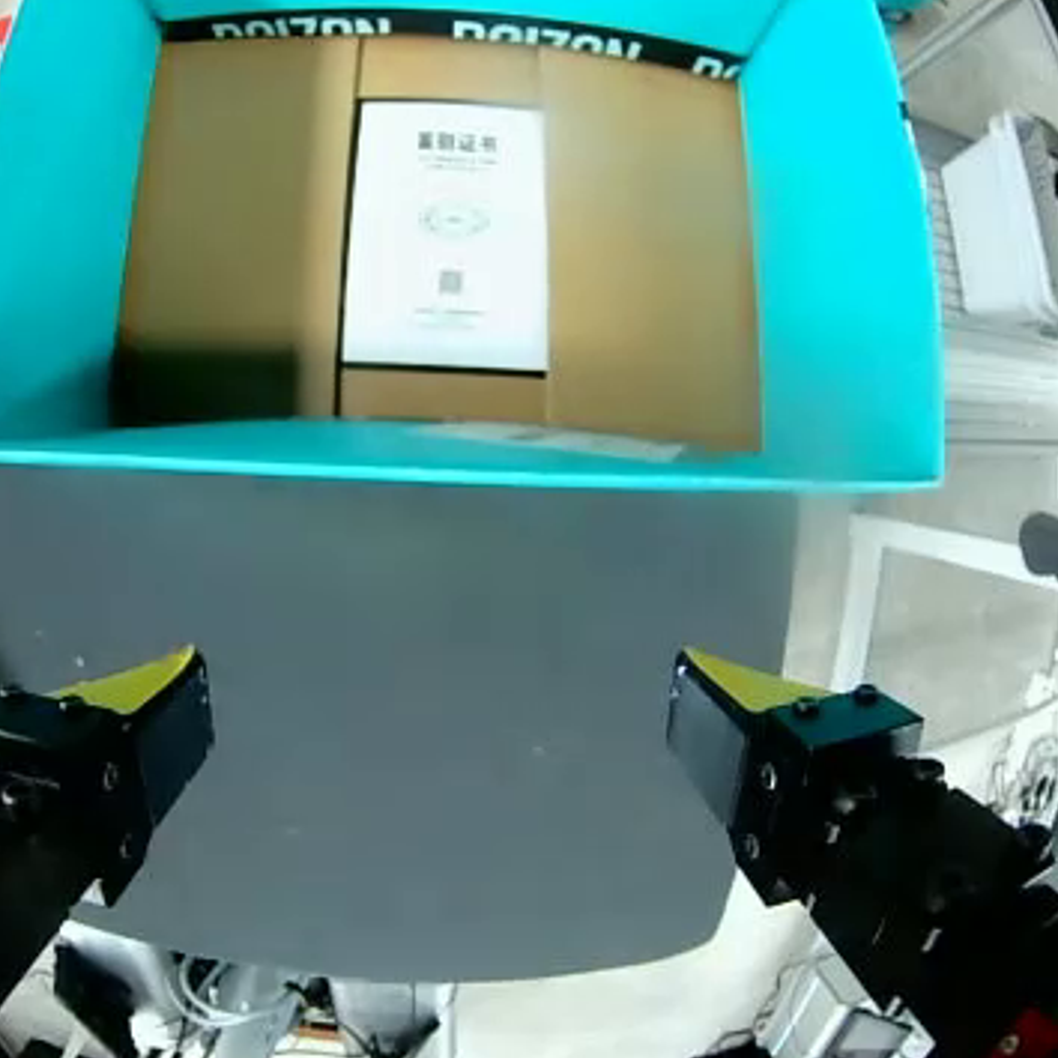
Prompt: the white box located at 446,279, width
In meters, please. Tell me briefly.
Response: Looks like 0.111m.

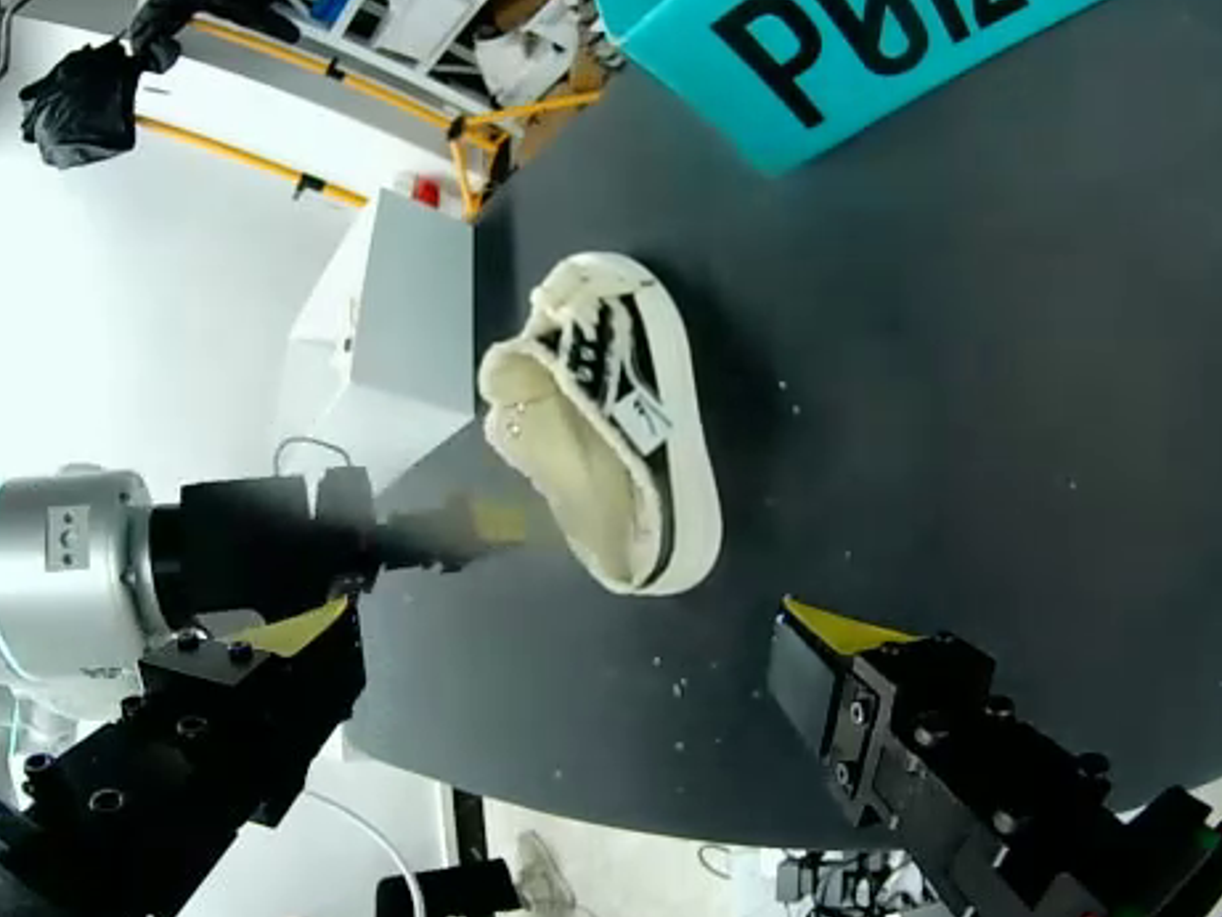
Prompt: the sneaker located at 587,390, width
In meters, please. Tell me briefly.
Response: Looks like 0.126m.

